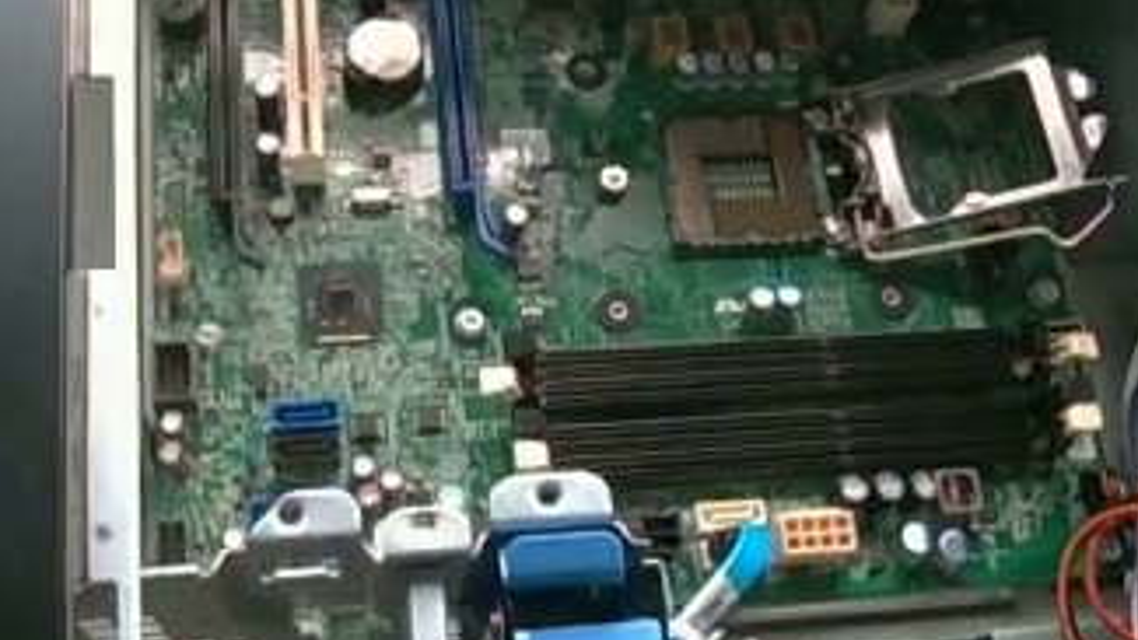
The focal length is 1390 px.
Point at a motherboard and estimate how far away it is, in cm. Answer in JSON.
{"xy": [519, 131], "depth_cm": 39.1}
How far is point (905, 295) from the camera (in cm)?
38.4
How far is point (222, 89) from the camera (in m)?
0.38
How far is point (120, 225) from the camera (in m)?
0.20
